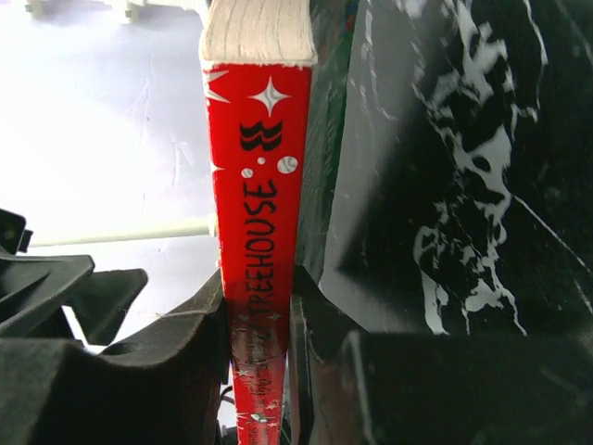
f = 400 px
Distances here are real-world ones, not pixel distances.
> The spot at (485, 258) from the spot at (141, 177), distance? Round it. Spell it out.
twenty-six inches
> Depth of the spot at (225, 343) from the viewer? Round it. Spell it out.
five inches
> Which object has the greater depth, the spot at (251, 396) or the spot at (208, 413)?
the spot at (251, 396)
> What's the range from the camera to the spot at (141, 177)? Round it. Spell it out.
twenty-eight inches
